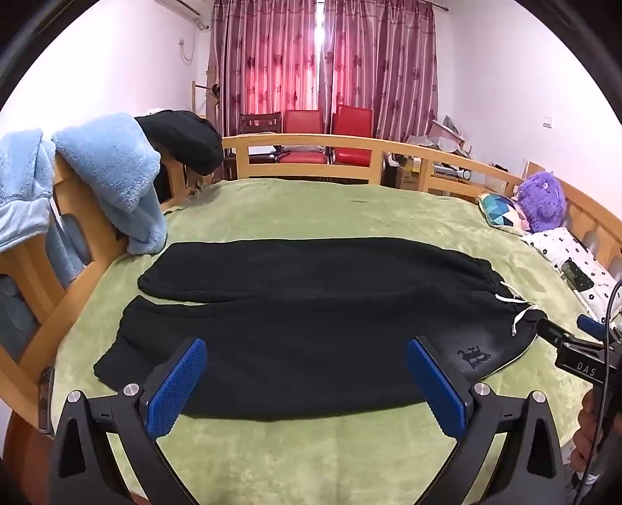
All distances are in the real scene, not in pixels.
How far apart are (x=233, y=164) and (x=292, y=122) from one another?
0.740 m

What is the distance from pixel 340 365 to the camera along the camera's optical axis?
0.340 metres

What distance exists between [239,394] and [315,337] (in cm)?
15.4

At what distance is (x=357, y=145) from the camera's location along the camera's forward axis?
99.0 centimetres

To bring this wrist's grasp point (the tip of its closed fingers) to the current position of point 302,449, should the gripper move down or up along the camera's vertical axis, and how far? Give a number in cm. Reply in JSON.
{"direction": "down", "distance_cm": 18.9}

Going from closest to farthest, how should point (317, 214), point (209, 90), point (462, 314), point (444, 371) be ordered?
point (444, 371), point (462, 314), point (317, 214), point (209, 90)

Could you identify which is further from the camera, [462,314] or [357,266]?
[357,266]

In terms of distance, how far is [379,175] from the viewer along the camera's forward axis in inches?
42.47

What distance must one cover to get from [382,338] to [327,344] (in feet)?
0.315

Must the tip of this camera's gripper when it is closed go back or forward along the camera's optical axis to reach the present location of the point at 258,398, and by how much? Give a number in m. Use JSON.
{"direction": "forward", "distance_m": 0.157}

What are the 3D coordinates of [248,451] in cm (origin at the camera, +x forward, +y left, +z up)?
(22.8, 7.5, -22.6)

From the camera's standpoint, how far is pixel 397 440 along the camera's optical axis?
24.2 centimetres

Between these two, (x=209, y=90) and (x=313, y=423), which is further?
(x=209, y=90)

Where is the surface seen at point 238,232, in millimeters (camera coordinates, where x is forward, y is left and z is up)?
(708, 217, 116)

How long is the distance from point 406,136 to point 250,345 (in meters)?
2.606

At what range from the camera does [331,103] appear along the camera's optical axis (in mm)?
1890

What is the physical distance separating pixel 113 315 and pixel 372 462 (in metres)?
0.552

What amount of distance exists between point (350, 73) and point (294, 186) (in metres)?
1.767

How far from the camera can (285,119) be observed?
1956mm

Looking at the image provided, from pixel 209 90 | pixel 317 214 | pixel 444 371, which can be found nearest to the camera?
pixel 444 371

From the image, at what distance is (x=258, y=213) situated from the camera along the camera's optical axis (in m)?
0.827

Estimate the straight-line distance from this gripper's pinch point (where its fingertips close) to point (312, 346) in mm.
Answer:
253

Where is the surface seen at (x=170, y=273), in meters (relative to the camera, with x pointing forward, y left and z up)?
(0.499, 0.326, -0.007)

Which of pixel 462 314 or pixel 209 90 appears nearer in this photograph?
pixel 462 314

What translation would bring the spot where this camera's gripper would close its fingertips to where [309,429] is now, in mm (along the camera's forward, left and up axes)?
(132, -1, -172)

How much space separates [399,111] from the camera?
195.3 cm

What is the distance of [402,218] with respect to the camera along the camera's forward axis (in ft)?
2.766
